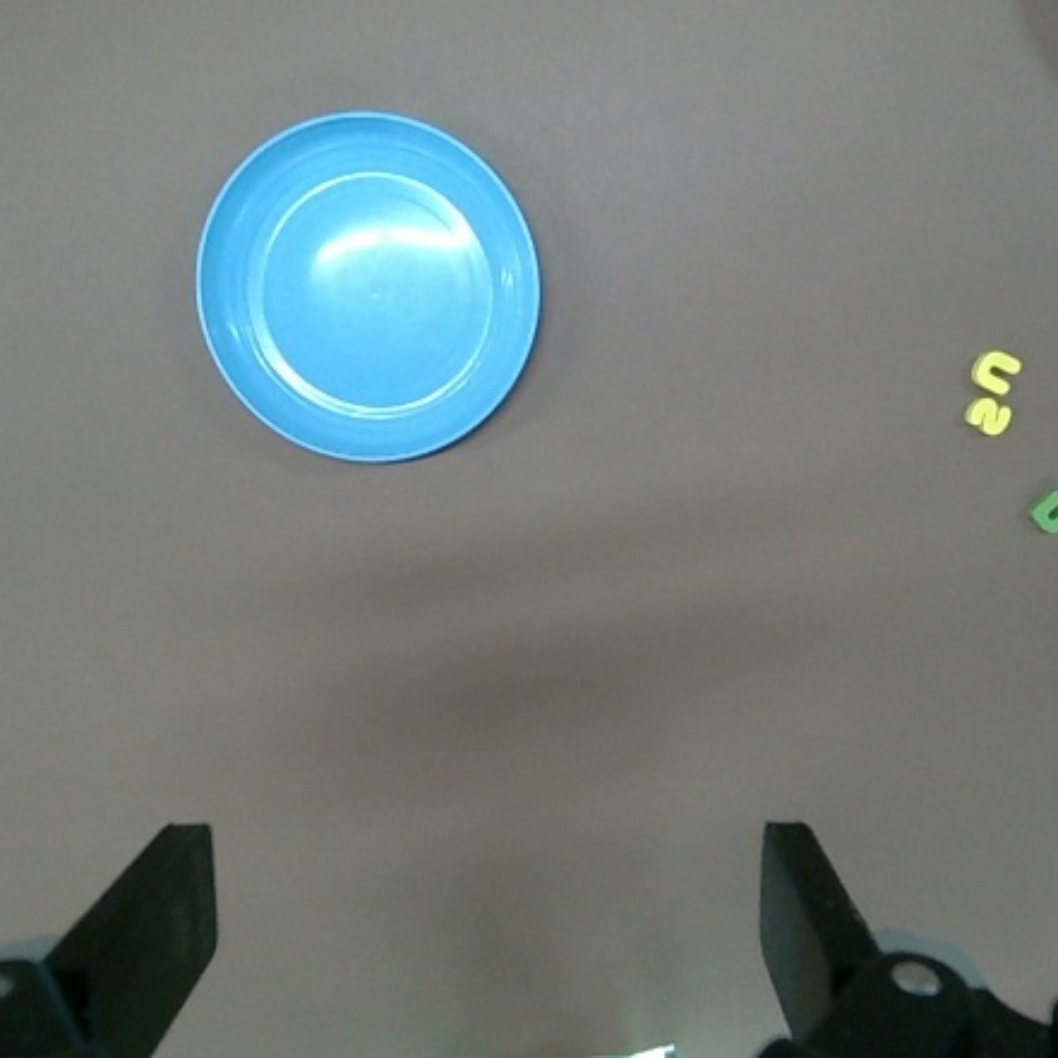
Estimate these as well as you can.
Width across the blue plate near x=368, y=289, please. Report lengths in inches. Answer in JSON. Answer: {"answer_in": 7.7}
